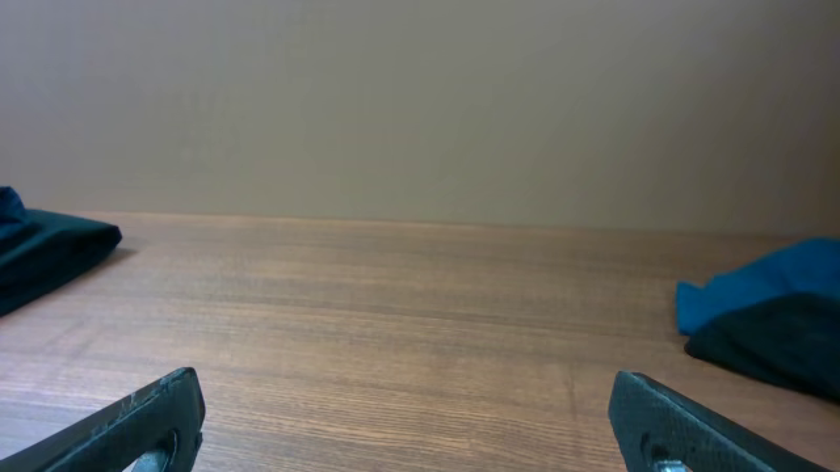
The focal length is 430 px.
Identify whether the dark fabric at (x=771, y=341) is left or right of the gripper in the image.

right

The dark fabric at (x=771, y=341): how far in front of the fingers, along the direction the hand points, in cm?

20.6

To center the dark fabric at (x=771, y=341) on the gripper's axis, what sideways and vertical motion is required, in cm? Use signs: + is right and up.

(28.7, -15.0)

